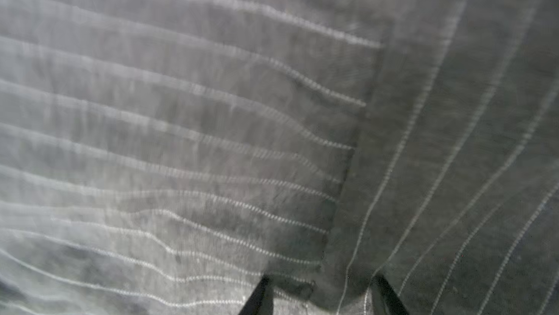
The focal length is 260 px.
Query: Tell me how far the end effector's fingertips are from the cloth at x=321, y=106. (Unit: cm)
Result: 6.6
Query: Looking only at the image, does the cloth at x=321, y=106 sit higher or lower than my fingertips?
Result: higher
